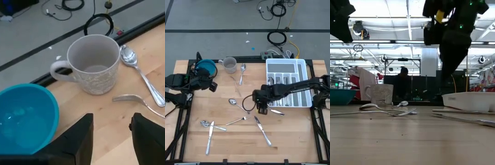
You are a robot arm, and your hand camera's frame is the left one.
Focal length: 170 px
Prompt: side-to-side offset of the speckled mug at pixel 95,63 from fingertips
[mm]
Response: Left 15 mm.

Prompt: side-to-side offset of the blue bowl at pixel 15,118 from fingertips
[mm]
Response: Left 178 mm.

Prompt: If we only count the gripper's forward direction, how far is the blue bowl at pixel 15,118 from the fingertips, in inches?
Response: 8.1 in.

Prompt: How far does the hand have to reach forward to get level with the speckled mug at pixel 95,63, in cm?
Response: 30.1 cm.

